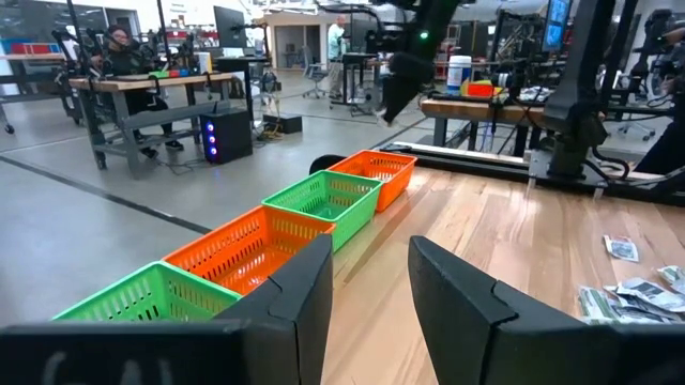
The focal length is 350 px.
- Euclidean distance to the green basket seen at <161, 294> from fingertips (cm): 28.9
